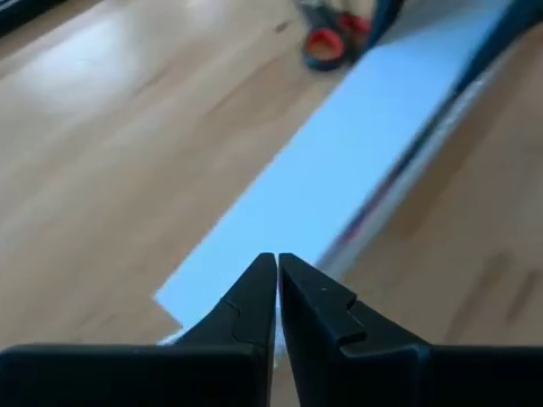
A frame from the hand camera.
- At what distance from the camera does the spot at (x=405, y=271) appear (centimetres)?
- 23.8 centimetres
- how far away is the spot at (x=405, y=271) from the spot at (x=111, y=318)
Give it in centimetres.
- 18.5 centimetres
- Estimate the camera's range to the spot at (x=406, y=149). Give it in centimetres.
- 18.6 centimetres
- Where along the depth axis is the spot at (x=111, y=318), counting from the camera (centimetres)?
- 21.4 centimetres
- Report the depth value at the spot at (x=49, y=274). Give it in centimetres.
- 22.5 centimetres
